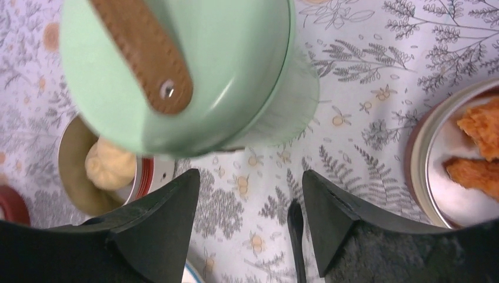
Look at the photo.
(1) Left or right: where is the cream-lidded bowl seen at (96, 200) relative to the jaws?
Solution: To center on the cream-lidded bowl seen at (96, 200), the arm must translate left.
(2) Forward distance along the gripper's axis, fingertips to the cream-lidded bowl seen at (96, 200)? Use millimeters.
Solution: The fingertips would come level with the cream-lidded bowl seen at (96, 200) after a forward move of 48 millimeters.
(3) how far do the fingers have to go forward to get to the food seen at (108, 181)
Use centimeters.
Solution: Measured along the approach axis, the fingertips are short of the food seen at (108, 181) by 6.1 centimeters.
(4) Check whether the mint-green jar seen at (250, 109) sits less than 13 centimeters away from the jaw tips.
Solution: yes
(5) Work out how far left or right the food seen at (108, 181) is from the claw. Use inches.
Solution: Measured left/right from the fingertips, the food seen at (108, 181) sits 6.0 inches left.
